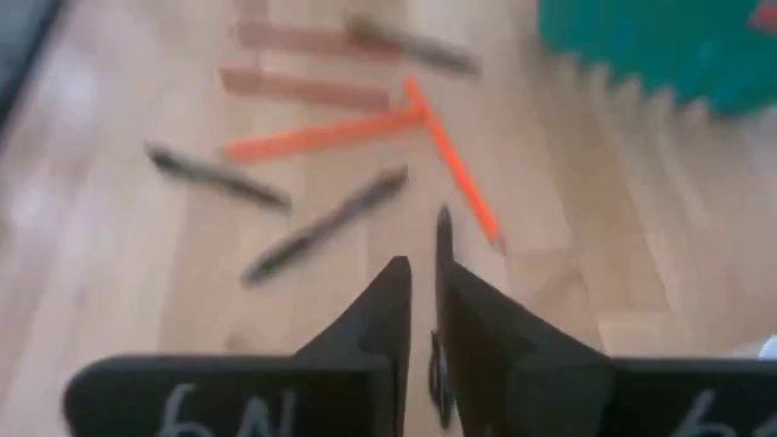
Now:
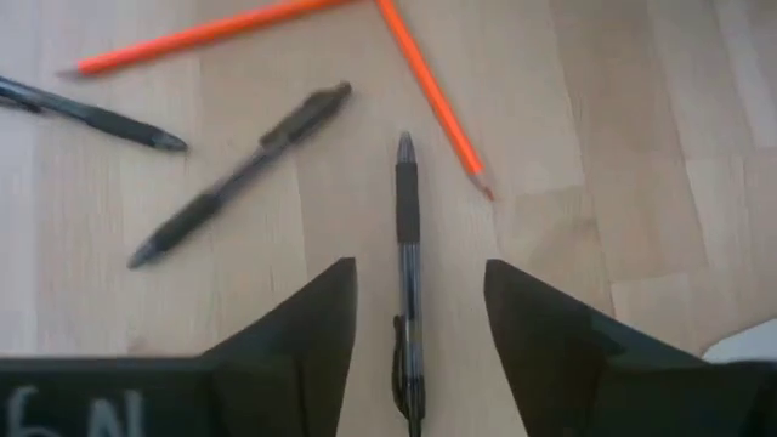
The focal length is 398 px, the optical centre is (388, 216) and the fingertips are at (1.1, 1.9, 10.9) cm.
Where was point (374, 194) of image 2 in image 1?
[420, 245]
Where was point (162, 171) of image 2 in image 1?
[271, 223]
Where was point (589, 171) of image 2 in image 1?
[575, 239]
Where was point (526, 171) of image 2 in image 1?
[529, 236]
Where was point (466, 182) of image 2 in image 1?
[486, 242]
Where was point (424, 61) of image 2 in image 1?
[458, 162]
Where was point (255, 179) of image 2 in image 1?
[335, 229]
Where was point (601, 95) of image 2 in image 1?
[580, 188]
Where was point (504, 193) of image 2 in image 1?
[513, 251]
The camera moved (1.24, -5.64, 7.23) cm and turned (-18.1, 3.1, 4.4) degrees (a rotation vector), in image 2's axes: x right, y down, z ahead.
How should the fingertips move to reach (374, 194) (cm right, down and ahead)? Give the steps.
Match in image 1: (420, 245)
Lens distortion: small
Corrected for the turn = (420, 245) rotated by (18.1, -3.1, -4.4) degrees = (396, 116)
Parallax in y = 116 - 194 = -78 px
Pixels from centre = 116 - 216 = -100 px
Depth = (focal length * move down - pixels from centre * move ahead) / parallax = (398 * (-5.64) - (-100) * 7.23) / (-78) = (-2244.72 - (-723)) / (-78) = -1521.72 / (-78) = 19.5 cm
Right of the camera = (x - centre x) * depth / focal length = (374 - 388) * 19.5 / 398 = -0.7 cm
Down from the camera = (y - centre y) * depth / focal length = (194 - 216) * 19.5 / 398 = -1.1 cm
From the fingertips = (right, down, depth) - fingertips = (-0.7, -1.1, 19.5) - (1.1, 1.9, 10.9) = (-1.8, -3.0, 8.6) cm
Would closing now pinch that exact spot? no
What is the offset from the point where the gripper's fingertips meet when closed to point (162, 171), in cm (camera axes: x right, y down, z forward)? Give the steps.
Match in image 1: (271, 223)
Lens distortion: small
Corrected for the turn = (271, 223) rotated by (18.1, -3.1, -4.4) degrees = (237, 103)
Parallax in x = 237 - 162 = 75 px
Pixels from centre = 237 - 388 = -151 px
Depth = (focal length * move right - pixels from centre * move ahead) / parallax = (398 * 1.24 - (-151) * 7.23) / 75 = (493.52 - (-1091.73)) / 75 = 1585.25 / 75 = 21.1 cm
Right of the camera = (x - centre x) * depth / focal length = (162 - 388) * 21.1 / 398 = -12.0 cm
Down from the camera = (y - centre y) * depth / focal length = (171 - 216) * 21.1 / 398 = -2.4 cm
From the fingertips = (right, down, depth) - fingertips = (-12.0, -2.4, 21.1) - (1.1, 1.9, 10.9) = (-13.1, -4.3, 10.2) cm
Would closing now pinch that exact spot? no
